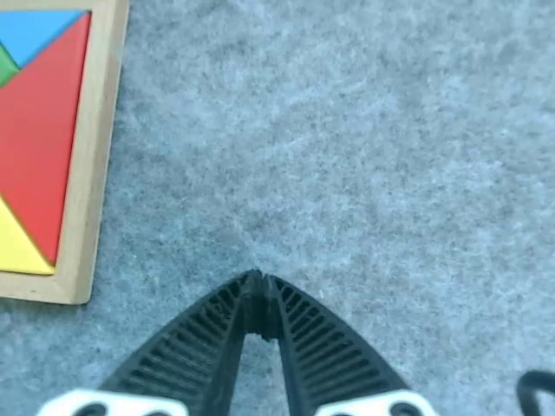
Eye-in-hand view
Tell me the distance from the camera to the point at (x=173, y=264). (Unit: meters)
0.142 m from the camera.
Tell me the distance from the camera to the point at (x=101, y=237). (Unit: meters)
0.147 m from the camera.
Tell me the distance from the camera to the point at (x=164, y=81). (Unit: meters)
0.152 m from the camera.
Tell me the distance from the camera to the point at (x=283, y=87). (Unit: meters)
0.145 m from the camera.
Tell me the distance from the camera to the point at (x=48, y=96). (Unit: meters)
0.146 m from the camera.
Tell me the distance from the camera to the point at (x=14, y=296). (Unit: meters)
0.138 m from the camera.
